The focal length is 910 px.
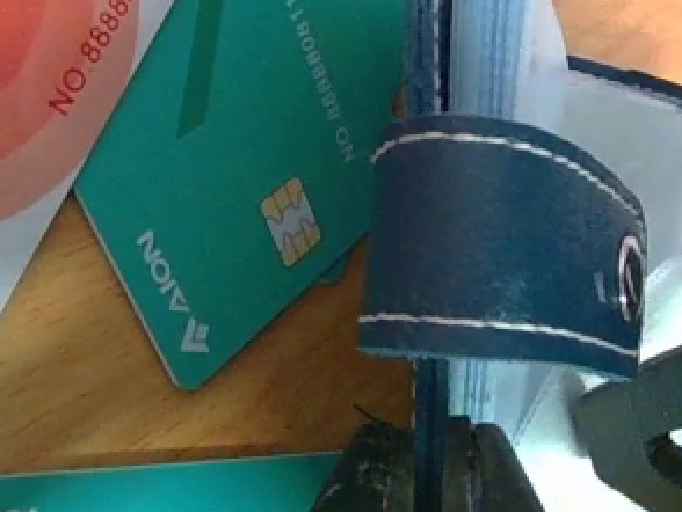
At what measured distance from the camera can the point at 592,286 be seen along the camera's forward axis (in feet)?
0.277

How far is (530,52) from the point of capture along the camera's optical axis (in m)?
0.107

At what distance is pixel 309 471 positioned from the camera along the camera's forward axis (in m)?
0.138

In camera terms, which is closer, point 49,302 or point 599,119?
point 49,302

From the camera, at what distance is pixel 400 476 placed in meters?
0.083

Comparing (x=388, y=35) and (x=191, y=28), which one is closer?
(x=191, y=28)

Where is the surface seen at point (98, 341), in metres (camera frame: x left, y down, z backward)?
(0.028, 0.010, -0.112)

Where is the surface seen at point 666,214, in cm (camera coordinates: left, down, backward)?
(-5.5, -0.7, -15.0)

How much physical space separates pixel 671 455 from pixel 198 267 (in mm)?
77

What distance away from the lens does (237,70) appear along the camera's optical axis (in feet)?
0.399

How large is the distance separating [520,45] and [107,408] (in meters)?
0.066

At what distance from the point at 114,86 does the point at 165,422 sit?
0.140ft

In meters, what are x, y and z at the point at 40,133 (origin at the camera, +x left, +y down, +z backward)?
(0.033, -0.014, -0.102)

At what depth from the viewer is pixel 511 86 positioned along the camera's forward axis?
104 millimetres

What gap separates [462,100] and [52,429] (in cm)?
6.0

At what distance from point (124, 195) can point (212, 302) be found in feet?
0.064

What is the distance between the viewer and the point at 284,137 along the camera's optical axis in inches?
5.09

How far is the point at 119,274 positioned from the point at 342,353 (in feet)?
0.141

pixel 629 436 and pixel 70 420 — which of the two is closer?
pixel 70 420

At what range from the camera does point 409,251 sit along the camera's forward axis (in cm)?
8.1

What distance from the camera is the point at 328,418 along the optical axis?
14.2cm
